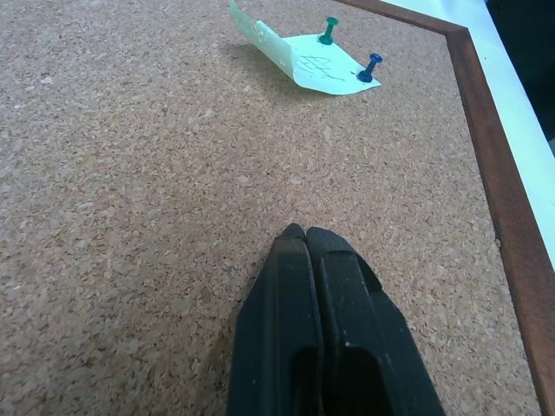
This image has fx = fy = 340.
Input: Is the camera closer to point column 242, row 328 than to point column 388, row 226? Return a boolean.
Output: True
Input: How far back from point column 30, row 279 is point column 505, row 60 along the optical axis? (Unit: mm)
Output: 171 mm
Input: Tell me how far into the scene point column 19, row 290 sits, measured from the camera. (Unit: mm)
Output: 82 mm
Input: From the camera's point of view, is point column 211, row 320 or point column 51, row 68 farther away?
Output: Point column 51, row 68
